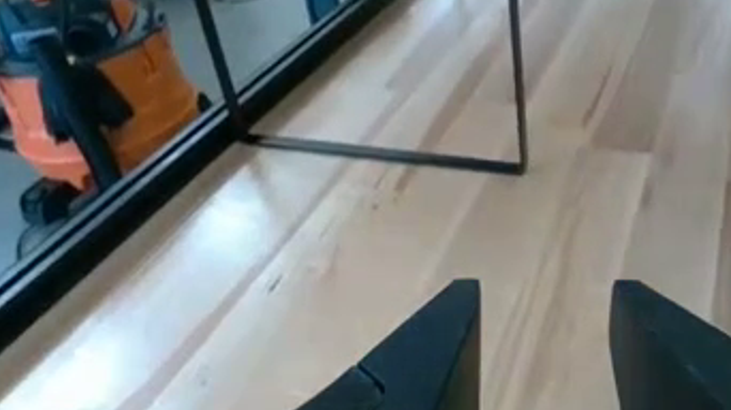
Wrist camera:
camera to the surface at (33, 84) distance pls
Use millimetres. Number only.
1880
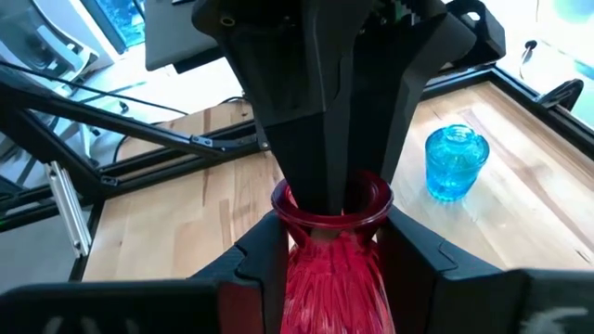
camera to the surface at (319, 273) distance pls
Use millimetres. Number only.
88
